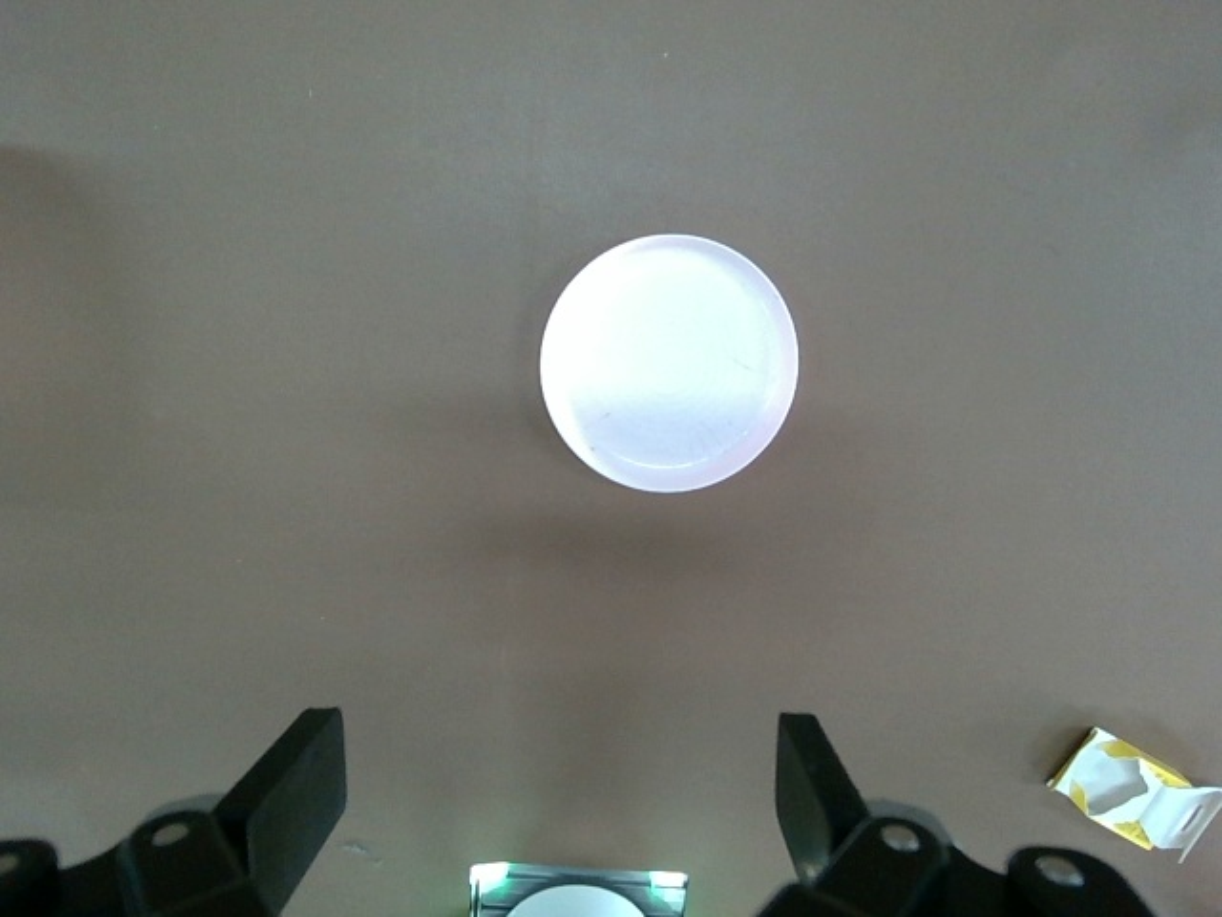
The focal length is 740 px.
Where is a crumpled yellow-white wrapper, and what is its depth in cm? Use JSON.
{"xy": [1133, 788], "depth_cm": 61.8}
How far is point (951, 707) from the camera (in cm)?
62.1
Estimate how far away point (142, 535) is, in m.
0.570
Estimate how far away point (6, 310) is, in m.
0.525
